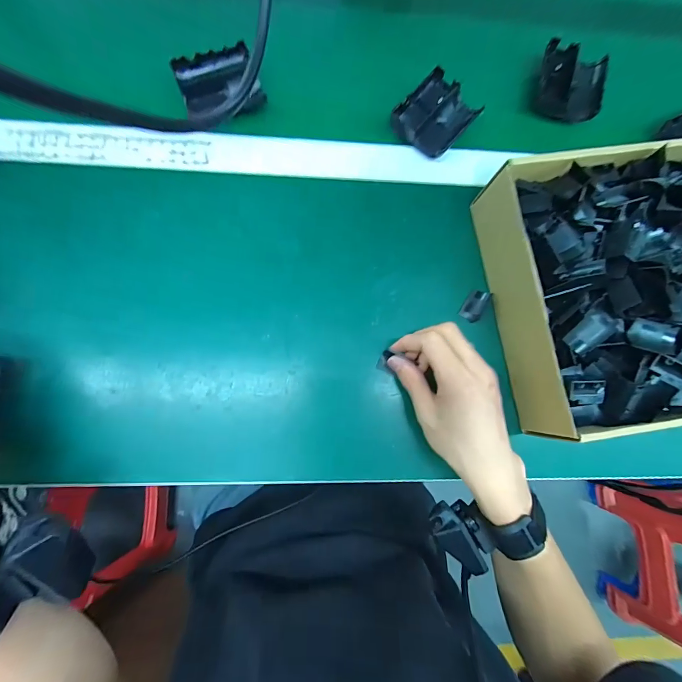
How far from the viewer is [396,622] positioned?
0.814 ft

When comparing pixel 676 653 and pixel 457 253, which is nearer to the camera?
pixel 457 253

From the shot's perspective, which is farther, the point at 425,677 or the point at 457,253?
the point at 457,253

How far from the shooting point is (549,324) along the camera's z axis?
27.5cm

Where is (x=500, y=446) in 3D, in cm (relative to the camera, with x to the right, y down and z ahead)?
(13.1, 8.7, 28.6)

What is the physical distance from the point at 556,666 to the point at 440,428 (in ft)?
0.72

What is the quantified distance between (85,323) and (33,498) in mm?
356

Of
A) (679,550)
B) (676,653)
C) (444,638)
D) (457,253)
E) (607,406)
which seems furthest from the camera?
(679,550)

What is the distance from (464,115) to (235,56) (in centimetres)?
24.3

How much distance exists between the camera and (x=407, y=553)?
0.38 meters

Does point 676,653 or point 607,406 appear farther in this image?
point 676,653

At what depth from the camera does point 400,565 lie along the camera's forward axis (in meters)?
0.37

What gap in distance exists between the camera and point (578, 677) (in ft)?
0.94

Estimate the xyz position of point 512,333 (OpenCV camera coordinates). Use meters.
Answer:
(0.158, -0.007, 0.323)

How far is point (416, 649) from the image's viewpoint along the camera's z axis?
0.22 m

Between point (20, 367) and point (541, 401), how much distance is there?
0.45 metres

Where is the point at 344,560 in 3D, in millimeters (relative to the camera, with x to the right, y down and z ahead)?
(4, 243, 386)

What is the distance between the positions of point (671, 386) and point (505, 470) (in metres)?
0.14

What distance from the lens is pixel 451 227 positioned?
1.185ft

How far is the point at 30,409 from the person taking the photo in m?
0.30

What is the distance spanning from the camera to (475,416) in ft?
0.90

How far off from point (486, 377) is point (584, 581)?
119.4 centimetres

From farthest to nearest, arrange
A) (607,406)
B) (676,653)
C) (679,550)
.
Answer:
(679,550)
(676,653)
(607,406)
